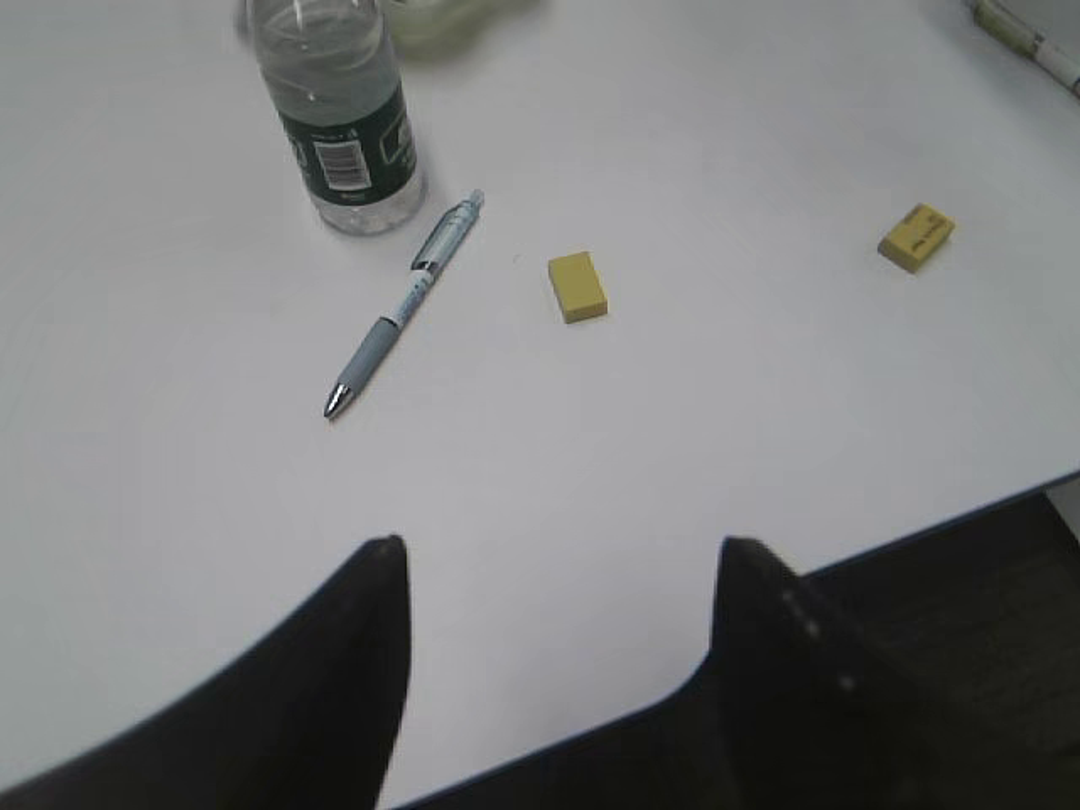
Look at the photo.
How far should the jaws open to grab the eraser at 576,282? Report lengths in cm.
2.1 cm
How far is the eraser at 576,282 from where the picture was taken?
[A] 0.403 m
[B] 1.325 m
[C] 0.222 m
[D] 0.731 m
[A] 0.403 m
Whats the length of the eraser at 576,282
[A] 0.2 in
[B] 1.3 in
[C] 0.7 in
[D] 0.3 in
[B] 1.3 in
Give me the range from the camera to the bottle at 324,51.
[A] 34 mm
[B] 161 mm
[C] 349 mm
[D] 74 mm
[C] 349 mm
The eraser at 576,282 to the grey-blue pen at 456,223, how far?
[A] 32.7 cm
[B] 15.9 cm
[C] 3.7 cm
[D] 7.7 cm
[D] 7.7 cm
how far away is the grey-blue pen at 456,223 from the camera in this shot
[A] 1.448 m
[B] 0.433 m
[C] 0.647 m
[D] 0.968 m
[B] 0.433 m
